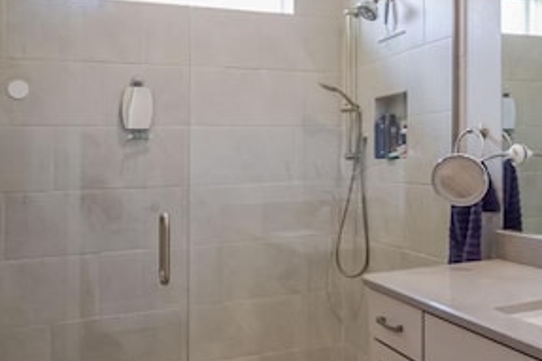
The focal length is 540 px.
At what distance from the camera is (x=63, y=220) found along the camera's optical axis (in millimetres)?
2426

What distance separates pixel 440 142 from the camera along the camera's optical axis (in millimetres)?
2172

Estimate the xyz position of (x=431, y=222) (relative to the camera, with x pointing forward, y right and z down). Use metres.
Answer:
(2.23, 0.69, 0.17)

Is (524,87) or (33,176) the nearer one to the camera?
(524,87)

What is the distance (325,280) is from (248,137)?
835mm

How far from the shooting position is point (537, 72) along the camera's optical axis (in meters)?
1.80

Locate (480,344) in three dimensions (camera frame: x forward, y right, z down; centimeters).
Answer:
(120, 48, 37)

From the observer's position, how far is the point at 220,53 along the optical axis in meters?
2.60

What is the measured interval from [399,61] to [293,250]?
3.49 feet

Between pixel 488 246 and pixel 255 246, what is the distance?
1.16 meters

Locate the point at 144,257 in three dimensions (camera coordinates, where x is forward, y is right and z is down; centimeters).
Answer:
(247, -54, 34)

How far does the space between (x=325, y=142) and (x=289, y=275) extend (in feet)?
2.27

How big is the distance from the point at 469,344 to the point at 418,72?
140 centimetres

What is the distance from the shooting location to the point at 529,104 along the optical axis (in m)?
1.82

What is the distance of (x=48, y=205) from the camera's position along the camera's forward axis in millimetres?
2403

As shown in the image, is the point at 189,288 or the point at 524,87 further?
the point at 189,288

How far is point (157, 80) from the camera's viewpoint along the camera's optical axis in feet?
8.06

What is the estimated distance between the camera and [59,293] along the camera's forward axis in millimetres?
2447

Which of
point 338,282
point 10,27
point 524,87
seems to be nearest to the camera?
point 524,87

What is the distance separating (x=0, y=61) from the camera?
7.57ft

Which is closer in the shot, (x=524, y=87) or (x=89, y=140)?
(x=524, y=87)

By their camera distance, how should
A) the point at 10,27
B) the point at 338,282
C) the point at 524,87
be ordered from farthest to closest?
1. the point at 338,282
2. the point at 10,27
3. the point at 524,87

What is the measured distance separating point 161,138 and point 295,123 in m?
0.66
